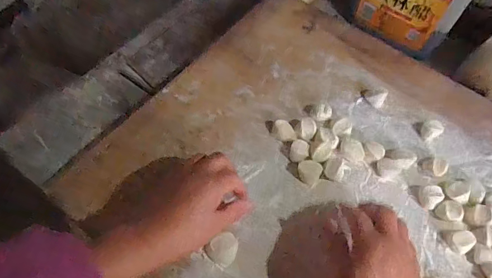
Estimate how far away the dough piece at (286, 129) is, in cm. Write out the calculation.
Edges: (273, 133), (295, 133)
Real size ≈ 2.9 cm
Apparent size = 295 − 273 = 22 px
Focal length ≈ 370 px
Depth = focal length × real size / apparent size = 370 × 2.9 / 22 = 48.8 cm
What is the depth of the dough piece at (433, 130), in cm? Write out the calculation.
Edges: (419, 130), (444, 130)
Real size ≈ 3.2 cm
Apparent size = 444 − 419 = 25 px
Depth = focal length × real size / apparent size = 370 × 3.2 / 25 = 47.4 cm
